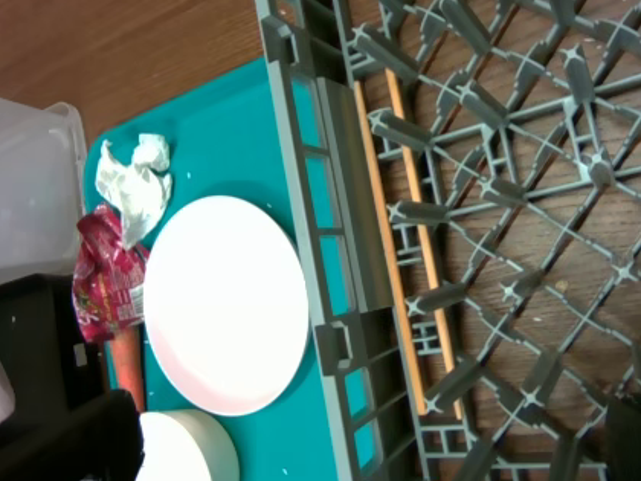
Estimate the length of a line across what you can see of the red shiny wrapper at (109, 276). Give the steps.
True size: about 12.2 cm
Edges: (105, 339), (114, 214)
Apparent size = sqrt((114 - 105)^2 + (339 - 214)^2) = 125 px
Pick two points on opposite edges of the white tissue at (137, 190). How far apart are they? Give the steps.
True size: about 6.5 cm
Edges: (101, 194), (170, 188)
Apparent size = sqrt((170 - 101)^2 + (194 - 188)^2) = 69 px
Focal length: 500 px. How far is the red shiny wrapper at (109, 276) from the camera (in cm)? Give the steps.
Depth = focal length * true size / apparent size = 500 * 12.2 / 125 = 48.8 cm
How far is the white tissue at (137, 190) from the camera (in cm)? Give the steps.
Depth = focal length * true size / apparent size = 500 * 6.5 / 69 = 47.1 cm
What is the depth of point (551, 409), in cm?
31.2
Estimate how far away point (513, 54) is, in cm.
31.4
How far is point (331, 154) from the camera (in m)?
0.33
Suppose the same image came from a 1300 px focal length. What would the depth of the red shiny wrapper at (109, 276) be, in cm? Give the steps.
Depth = focal length * true size / apparent size = 1300 * 12.2 / 125 = 126.9 cm
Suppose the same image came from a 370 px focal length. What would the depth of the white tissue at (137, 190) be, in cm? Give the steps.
Depth = focal length * true size / apparent size = 370 * 6.5 / 69 = 34.9 cm
